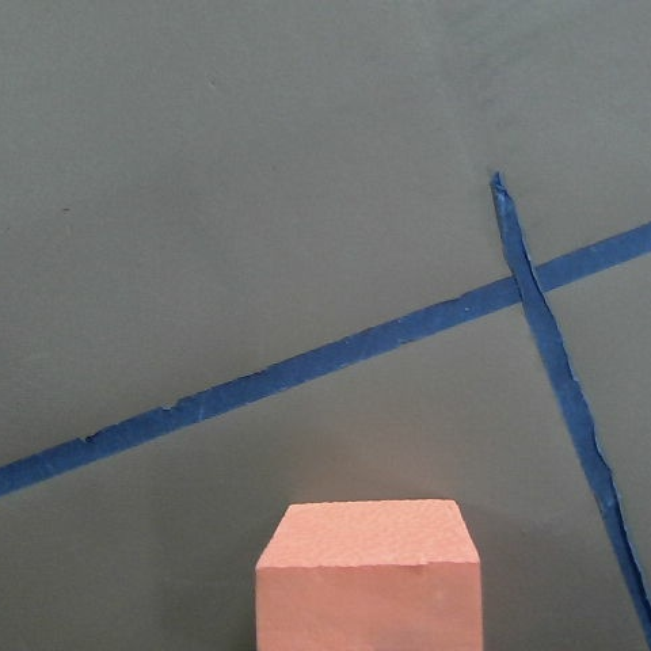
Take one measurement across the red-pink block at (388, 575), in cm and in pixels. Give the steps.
True size ≈ 5.8 cm
Edge pixels: (255, 575), (479, 575)
Apparent size = 479 - 255 = 224 px
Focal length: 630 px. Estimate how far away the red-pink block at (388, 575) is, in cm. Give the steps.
Depth = focal length × true size / apparent size = 630 × 5.8 / 224 = 16.3 cm
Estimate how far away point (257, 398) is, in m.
0.222
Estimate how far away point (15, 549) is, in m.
0.222
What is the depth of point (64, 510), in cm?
22.2
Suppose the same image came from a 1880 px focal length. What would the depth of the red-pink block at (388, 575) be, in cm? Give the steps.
Depth = focal length × true size / apparent size = 1880 × 5.8 / 224 = 48.7 cm
